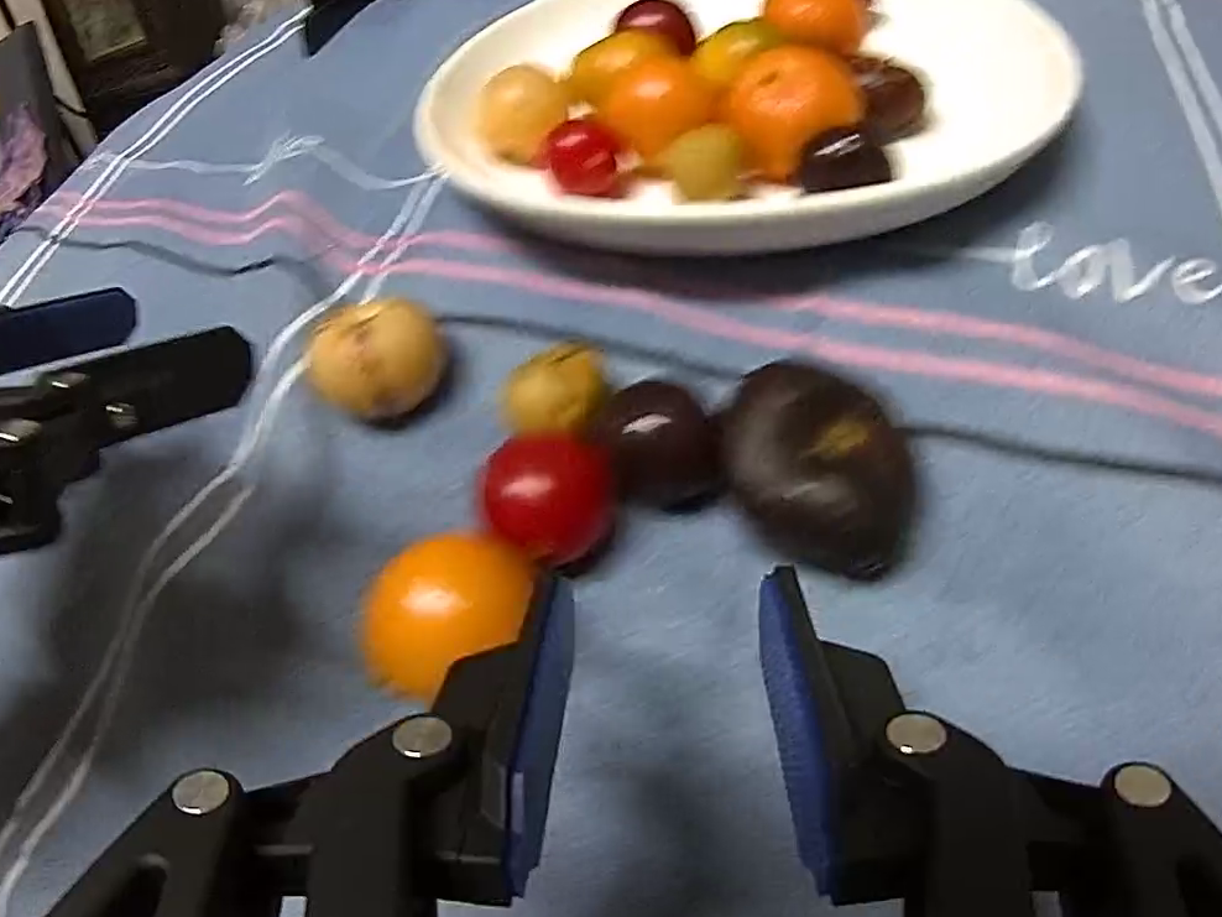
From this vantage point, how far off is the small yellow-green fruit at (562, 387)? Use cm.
Somewhere near 18.0 centimetres.
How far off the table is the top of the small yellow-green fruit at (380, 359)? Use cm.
It reaches 2.6 centimetres.
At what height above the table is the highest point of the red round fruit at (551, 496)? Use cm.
Its top is 2.3 centimetres up.
